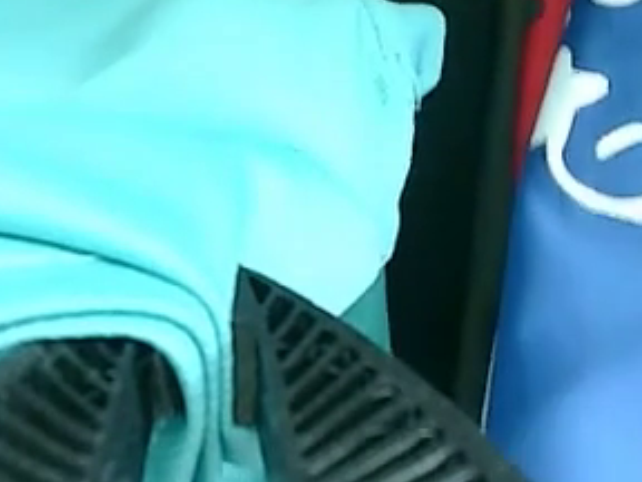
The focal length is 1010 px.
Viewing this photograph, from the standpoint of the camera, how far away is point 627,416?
0.605ft

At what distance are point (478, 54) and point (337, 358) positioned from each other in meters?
0.166

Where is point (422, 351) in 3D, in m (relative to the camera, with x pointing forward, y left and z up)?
(0.262, -0.025, -0.027)

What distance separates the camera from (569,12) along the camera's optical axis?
0.217 metres

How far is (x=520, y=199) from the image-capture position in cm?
20.4

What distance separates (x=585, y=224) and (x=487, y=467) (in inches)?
4.29

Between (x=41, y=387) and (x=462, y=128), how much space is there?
174 mm

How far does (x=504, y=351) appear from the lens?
194 mm

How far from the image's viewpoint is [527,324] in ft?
0.631

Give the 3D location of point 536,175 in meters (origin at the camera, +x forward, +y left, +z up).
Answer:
(0.204, -0.042, 0.013)

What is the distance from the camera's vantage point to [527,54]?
0.239 metres

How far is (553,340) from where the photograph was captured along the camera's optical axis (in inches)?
7.44

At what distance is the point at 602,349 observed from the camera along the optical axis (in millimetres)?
188

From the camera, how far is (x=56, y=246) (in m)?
0.127

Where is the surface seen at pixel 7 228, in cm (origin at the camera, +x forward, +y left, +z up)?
(12.6, 4.0, 0.1)
